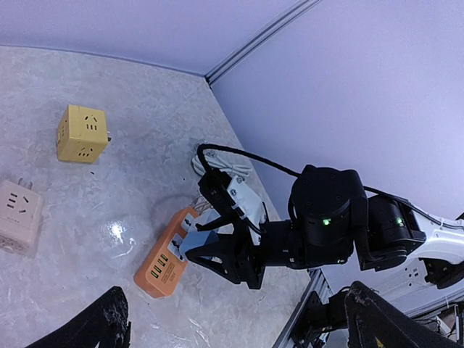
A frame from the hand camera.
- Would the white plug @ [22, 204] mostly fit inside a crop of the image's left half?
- yes
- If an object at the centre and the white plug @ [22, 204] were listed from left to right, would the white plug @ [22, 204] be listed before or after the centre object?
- before
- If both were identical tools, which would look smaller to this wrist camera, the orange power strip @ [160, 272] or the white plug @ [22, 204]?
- the orange power strip
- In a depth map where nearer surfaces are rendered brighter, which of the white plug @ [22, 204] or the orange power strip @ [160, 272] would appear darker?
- the orange power strip
